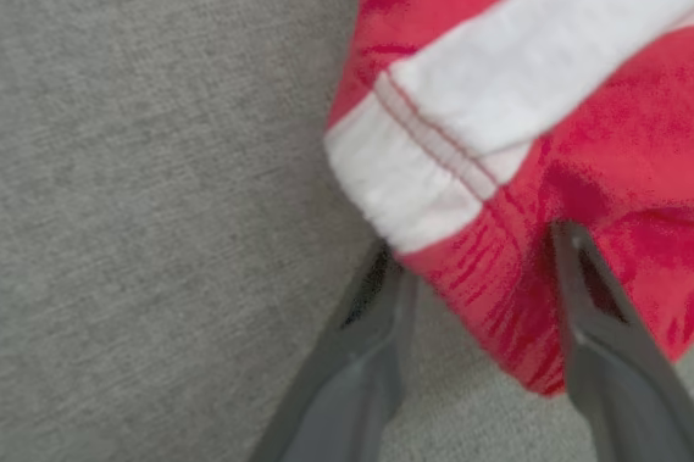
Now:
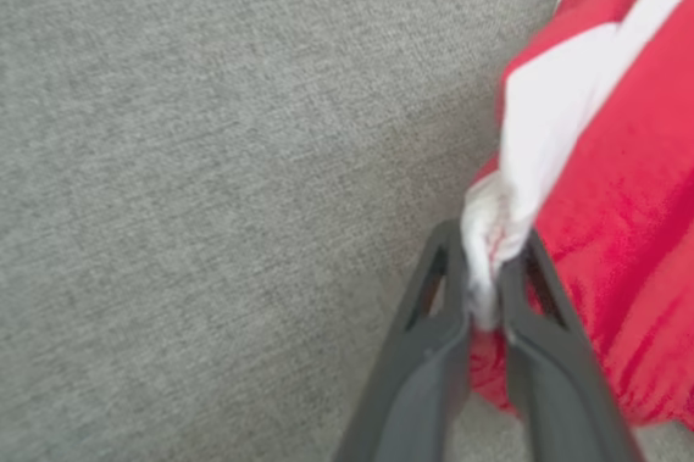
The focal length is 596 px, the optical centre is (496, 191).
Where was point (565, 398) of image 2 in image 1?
on the gripper
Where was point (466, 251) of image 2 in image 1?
moved
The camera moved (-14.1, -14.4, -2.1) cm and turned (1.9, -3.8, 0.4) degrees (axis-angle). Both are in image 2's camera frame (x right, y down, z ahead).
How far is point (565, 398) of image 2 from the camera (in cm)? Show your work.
Match in image 1: it moves with the camera, so can't triangulate
Depth ≈ 7.0 cm
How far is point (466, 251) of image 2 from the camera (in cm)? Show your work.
Match in image 1: it moved, so can't triangulate
Depth ≈ 9.5 cm
